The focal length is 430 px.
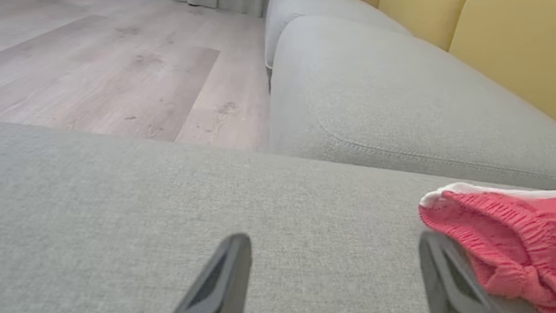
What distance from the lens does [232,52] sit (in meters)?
2.37

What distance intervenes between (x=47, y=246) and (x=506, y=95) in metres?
0.92

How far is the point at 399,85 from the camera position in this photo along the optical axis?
0.75m

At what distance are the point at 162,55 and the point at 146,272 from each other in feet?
6.47

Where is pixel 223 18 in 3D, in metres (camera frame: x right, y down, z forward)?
(-0.372, -0.962, 3.257)

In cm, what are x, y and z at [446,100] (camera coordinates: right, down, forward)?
(28.2, -9.4, 71.0)

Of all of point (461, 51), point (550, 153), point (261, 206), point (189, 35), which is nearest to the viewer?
point (261, 206)

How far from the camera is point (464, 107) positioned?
27.60 inches

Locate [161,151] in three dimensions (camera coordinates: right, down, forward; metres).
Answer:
(-0.095, -0.003, 0.376)

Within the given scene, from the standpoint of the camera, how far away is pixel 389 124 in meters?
0.61

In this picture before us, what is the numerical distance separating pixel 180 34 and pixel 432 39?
1393 mm

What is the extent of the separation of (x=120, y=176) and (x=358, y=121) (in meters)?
0.38

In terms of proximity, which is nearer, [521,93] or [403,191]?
[403,191]

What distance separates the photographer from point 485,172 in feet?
1.90

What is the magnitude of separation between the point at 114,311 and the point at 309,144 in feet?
1.45

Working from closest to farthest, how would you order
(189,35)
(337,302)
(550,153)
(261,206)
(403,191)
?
(337,302), (261,206), (403,191), (550,153), (189,35)

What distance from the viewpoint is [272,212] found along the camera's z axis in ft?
0.94

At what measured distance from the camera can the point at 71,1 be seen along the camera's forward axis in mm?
2790

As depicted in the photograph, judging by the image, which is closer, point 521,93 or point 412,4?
point 521,93

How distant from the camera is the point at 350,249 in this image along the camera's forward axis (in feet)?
0.85

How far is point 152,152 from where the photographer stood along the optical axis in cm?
36.8

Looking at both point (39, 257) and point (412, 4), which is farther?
point (412, 4)

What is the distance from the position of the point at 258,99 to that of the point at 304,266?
1.53m
